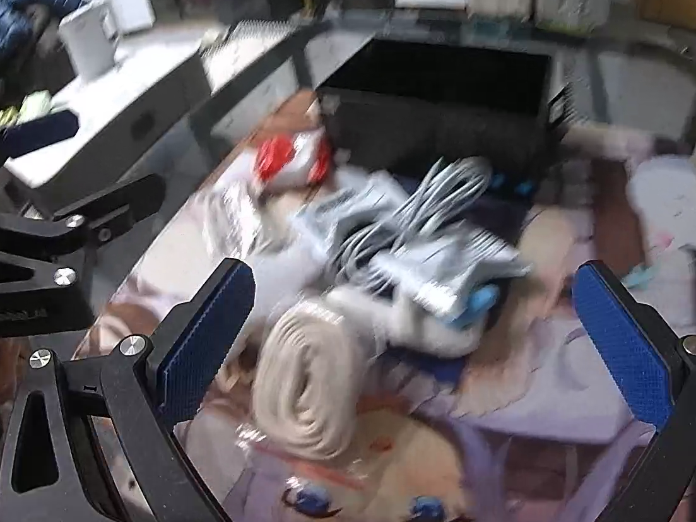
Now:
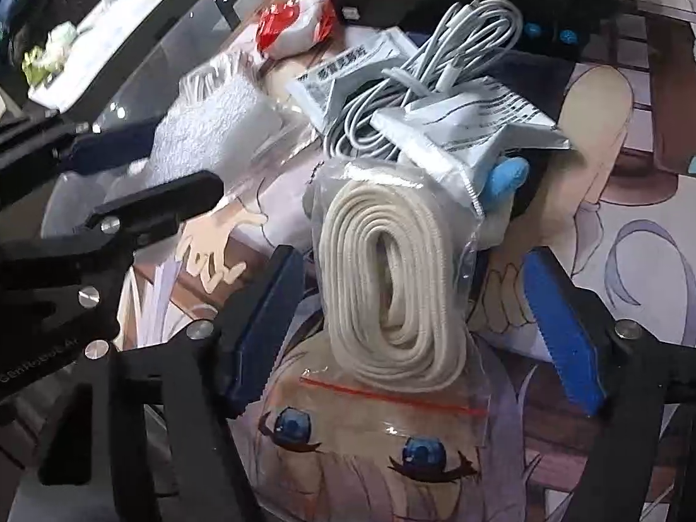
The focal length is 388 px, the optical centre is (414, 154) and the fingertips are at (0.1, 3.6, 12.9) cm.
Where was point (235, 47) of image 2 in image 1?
[236, 174]
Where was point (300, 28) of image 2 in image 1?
[299, 166]
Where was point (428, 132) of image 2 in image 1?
[419, 269]
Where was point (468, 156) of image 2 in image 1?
[451, 285]
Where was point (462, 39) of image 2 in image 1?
[445, 195]
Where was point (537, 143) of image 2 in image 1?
[502, 273]
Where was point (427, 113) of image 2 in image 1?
[417, 254]
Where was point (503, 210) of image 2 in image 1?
[478, 325]
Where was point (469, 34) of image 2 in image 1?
[450, 191]
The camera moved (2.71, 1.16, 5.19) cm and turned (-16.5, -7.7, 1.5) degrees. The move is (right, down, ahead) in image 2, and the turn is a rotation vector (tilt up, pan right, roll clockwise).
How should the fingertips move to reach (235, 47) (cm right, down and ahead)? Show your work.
In image 1: (236, 174)
Lens distortion: too large to triangulate
Depth by eye ≈ 30.1 cm
Right of the camera ≈ -15.6 cm
Down from the camera ≈ -9.4 cm
Offset = (right, down, depth) − fingertips = (-15.6, -9.4, 30.1) − (0.1, 3.6, 12.9) = (-15.7, -13.0, 17.2) cm
Between the fingers? no
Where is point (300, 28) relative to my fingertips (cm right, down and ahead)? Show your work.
In image 1: (299, 166)
Lens distortion: too large to triangulate
Depth by eye ≈ 26.1 cm
Right of the camera ≈ -8.2 cm
Down from the camera ≈ -9.1 cm
Offset = (right, down, depth) − fingertips = (-8.2, -9.1, 26.1) − (0.1, 3.6, 12.9) = (-8.3, -12.7, 13.2) cm
Between the fingers? no
